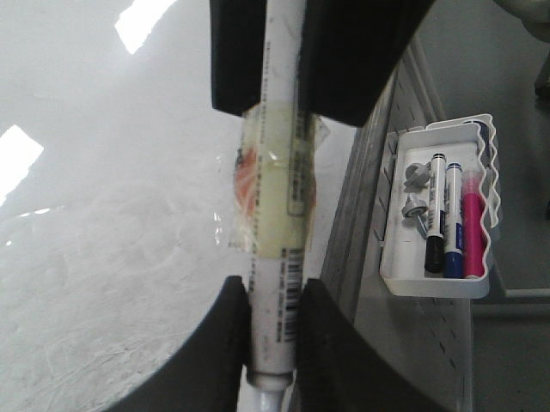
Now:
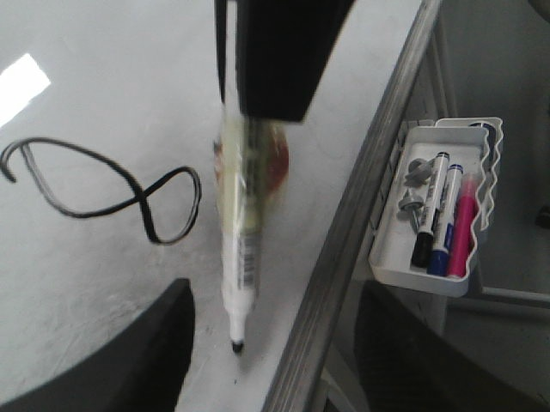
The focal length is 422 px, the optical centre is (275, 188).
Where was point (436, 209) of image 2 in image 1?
[442, 211]
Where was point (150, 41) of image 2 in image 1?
[118, 72]
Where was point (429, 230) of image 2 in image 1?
[438, 233]
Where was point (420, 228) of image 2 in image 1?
[428, 233]
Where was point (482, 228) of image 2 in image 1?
[492, 225]
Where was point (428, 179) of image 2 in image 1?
[428, 183]
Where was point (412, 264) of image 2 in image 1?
[427, 271]
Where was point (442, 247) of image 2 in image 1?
[454, 248]
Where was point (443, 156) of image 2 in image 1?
[438, 158]
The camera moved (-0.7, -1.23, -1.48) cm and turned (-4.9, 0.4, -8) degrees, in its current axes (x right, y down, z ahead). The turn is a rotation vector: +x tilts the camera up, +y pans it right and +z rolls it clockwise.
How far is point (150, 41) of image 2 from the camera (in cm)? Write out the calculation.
Match in image 1: (118, 72)
Lens distortion: small
Corrected for the turn = (118, 72) rotated by (4.9, -0.4, 8) degrees = (131, 10)
Shift in y = 10 - 41 = -31 px
Pixels from centre = 10 - 188 = -178 px
Depth = (focal length × move down - pixels from centre × move ahead) / shift = (422 × (-1.23) - (-178) × (-1.48)) / (-31) = (-519.06 - 263.44) / (-31) = -782.5 / (-31) = 25.2 cm
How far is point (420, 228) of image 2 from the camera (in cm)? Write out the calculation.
Match in image 1: (428, 233)
Lens distortion: small
Corrected for the turn = (428, 233) rotated by (4.9, -0.4, 8) degrees = (418, 217)
Shift in y = 217 - 228 = -11 px
Pixels from centre = 217 - 188 = 29 px
Depth = (focal length × move down - pixels from centre × move ahead) / shift = (422 × (-1.23) - 29 × (-1.48)) / (-11) = (-519.06 - (-42.92)) / (-11) = -476.14 / (-11) = 43.3 cm
